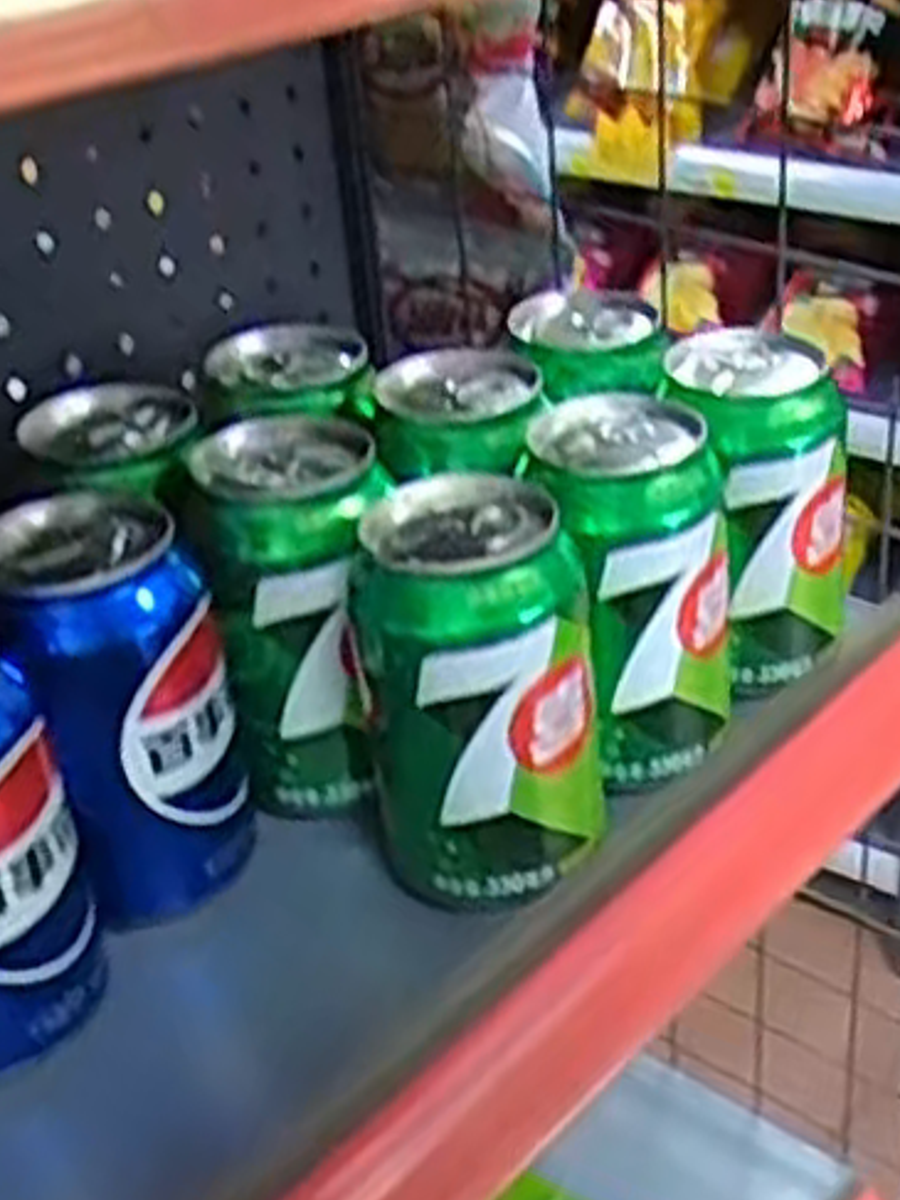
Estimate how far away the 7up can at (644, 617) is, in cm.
48.0
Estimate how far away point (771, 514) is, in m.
0.498
